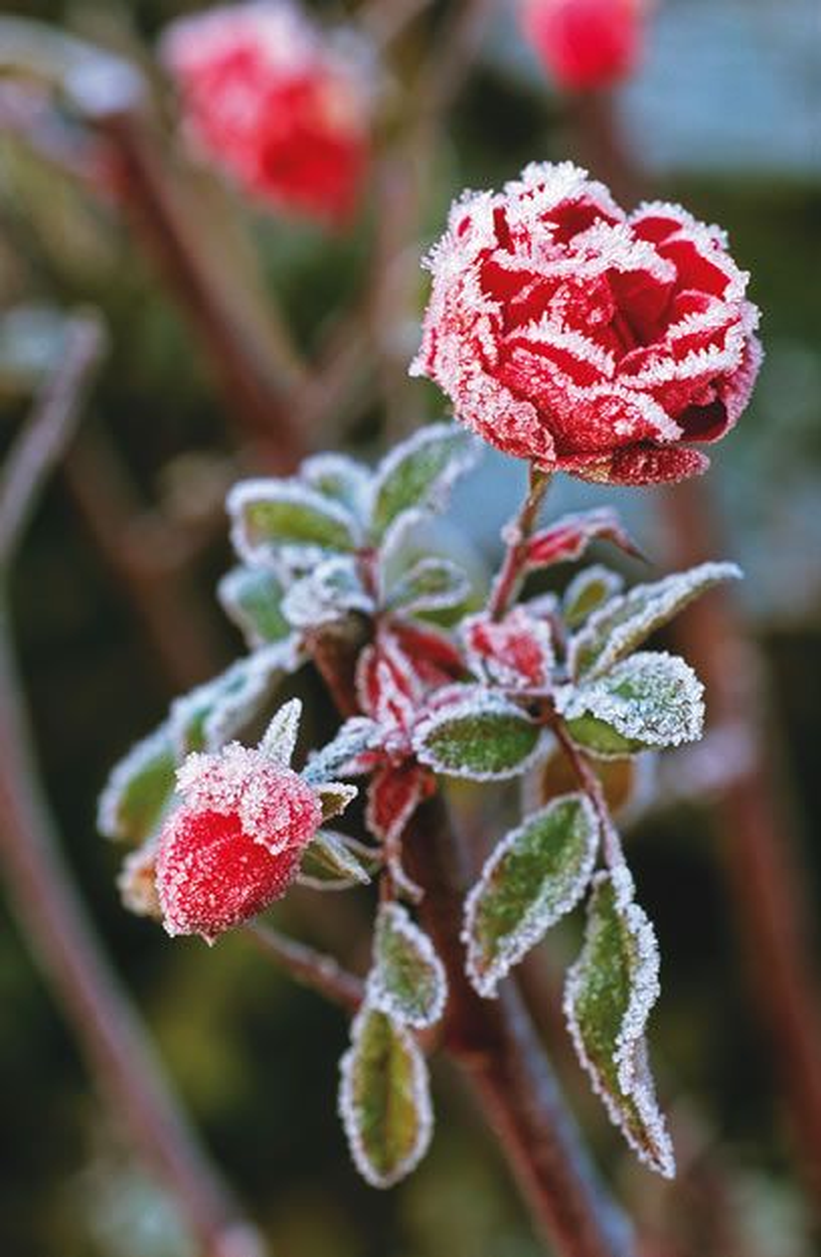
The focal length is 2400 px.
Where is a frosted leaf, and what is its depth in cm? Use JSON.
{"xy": [618, 1014], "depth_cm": 29.7}
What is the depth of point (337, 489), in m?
0.365
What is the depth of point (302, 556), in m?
0.341
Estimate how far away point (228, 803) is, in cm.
27.4
